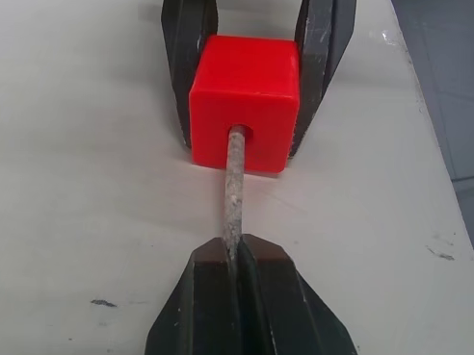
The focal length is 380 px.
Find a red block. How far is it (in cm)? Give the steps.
Position in the image: (248, 77)
Edges: (190, 99), (298, 108)
Span in the image = √((298 − 190)² + (108 − 99)²) = 108 px
Actual span ≈ 2.9 cm
Depth = focal length × actual span ÷ span in the image = 380 × 2.9 ÷ 108 = 10.2 cm
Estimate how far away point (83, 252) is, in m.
0.103
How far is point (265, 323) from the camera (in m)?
0.062
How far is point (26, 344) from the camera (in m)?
0.090
